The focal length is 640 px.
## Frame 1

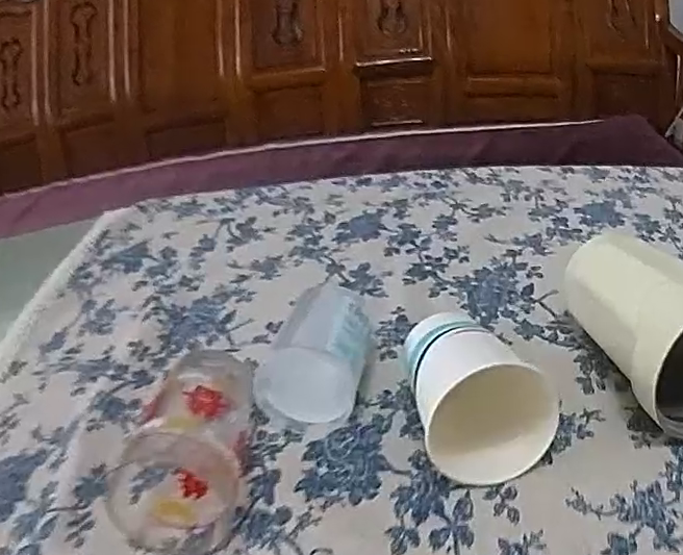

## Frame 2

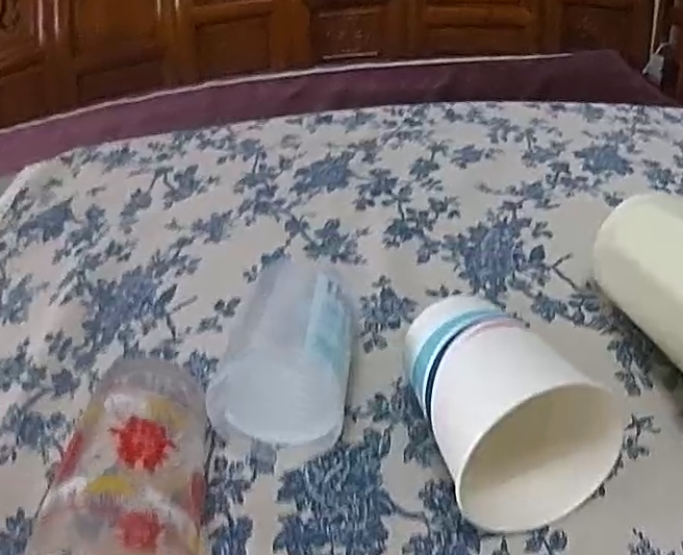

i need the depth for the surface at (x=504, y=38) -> 118.0 centimeters.
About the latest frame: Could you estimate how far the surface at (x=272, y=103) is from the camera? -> 104.1 centimeters.
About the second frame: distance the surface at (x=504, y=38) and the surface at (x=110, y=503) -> 119.1 centimeters.
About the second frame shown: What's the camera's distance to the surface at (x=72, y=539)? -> 18.4 centimeters.
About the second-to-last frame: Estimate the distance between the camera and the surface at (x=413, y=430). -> 35.5 centimeters.
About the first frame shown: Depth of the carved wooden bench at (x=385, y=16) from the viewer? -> 129.2 centimeters.
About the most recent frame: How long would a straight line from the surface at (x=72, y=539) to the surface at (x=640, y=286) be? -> 26.4 centimeters.
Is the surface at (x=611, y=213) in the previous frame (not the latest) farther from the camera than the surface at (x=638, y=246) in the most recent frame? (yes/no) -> Yes.
